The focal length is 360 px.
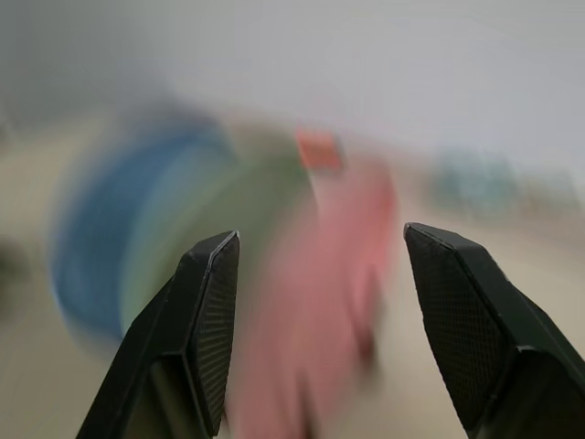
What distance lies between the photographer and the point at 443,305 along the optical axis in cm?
7.7

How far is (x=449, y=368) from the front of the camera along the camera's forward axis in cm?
7.6

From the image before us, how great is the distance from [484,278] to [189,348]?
2.15 inches

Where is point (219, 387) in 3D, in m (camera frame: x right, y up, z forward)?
(-0.014, -0.034, 0.073)

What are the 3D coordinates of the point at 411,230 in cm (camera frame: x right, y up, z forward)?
(3.3, -0.3, 9.7)

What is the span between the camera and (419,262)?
0.092 m

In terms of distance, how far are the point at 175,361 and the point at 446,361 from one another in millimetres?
56

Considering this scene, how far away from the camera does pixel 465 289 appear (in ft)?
0.225

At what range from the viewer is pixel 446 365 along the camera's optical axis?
7.7cm

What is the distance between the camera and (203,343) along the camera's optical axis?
6.4cm

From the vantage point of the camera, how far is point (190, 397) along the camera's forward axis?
0.207ft

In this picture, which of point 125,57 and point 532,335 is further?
point 125,57

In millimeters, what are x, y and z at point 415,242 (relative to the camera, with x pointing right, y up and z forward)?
(33, -6, 93)

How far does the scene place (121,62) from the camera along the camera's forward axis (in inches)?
33.66

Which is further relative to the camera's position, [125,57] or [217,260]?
[125,57]

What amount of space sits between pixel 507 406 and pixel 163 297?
0.209 feet

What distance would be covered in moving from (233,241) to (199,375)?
1.42 inches

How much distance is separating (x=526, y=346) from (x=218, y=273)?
0.057m

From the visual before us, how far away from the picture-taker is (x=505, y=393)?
0.060 meters

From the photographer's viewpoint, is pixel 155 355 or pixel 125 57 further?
pixel 125 57
